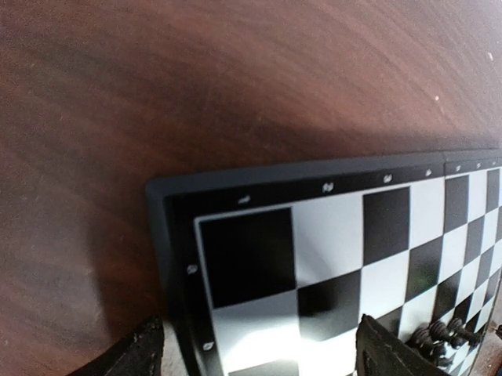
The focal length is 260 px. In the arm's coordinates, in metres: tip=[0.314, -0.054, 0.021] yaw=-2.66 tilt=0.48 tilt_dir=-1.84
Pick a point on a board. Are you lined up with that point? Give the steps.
Board: at (276, 254)
Spot straight below the gripper: (260, 332)
Gap right in the picture ≈ 0.005 m
Gap up in the picture ≈ 0.033 m
Picture right, in the arm's axes = (cos(yaw), sin(yaw)) = (cos(-2.66), sin(-2.66)) = (-0.886, -0.463)
Picture up, in the arm's axes = (-sin(yaw), cos(yaw)) = (0.463, -0.886)
Move = gap right × picture right + gap up × picture up = 0.005 × (-0.886, -0.463) + 0.033 × (0.463, -0.886) = (0.011, -0.032) m
Target = tip + move = (0.314, -0.054) + (0.011, -0.032) = (0.325, -0.086) m
Length of the move = √(0.011² + (-0.032)²) = 0.034 m
Lined up (within 0.02 m)? 0.034 ≥ 0.02, so no
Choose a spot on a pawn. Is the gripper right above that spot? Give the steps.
Pawn: at (440, 333)
Spot straight below the gripper: (260, 332)
Gap right in the picture ≈ 0.120 m
Gap up in the picture ≈ -0.037 m
Picture right, in the arm's axes = (cos(yaw), sin(yaw)) = (cos(-2.66), sin(-2.66)) = (-0.886, -0.463)
Picture up, in the arm's axes = (-sin(yaw), cos(yaw)) = (0.463, -0.886)
Move = gap right × picture right + gap up × picture up = 0.120 × (-0.886, -0.463) + (-0.037) × (0.463, -0.886) = (-0.123, -0.023) m
Target = tip + move = (0.314, -0.054) + (-0.123, -0.023) = (0.191, -0.077) m
Length of the move = √((-0.123)² + (-0.023)²) = 0.125 m
Lined up (within 0.02 m)? 0.125 ≥ 0.02, so no
